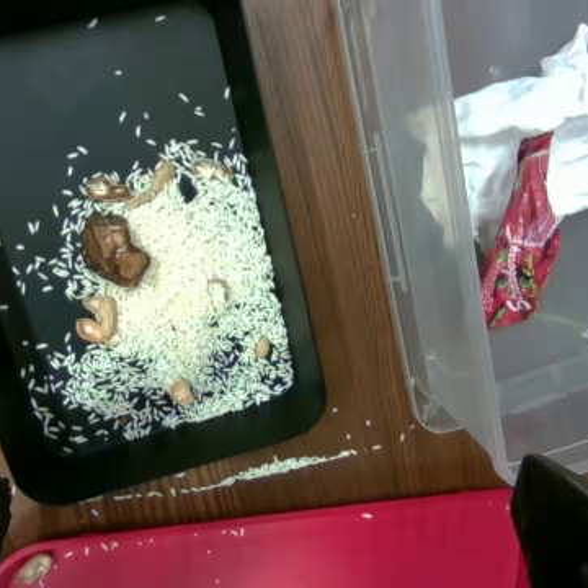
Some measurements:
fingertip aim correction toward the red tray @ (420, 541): 122 mm right, then 273 mm down
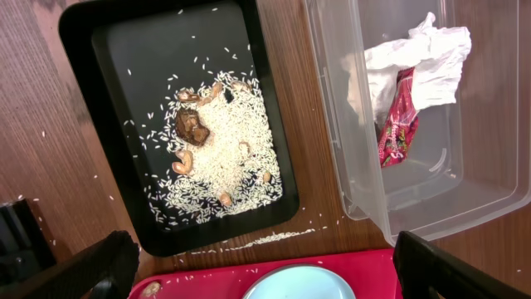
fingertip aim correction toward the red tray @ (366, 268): 152 mm right, then 267 mm down
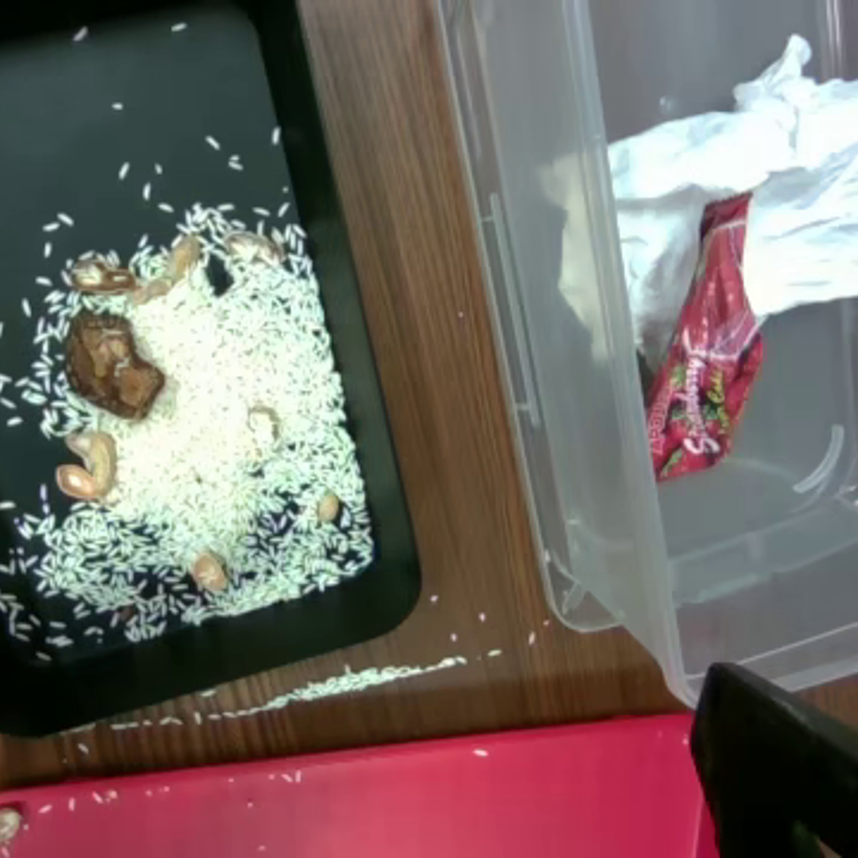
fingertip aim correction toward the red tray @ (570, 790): 129 mm right, then 275 mm down
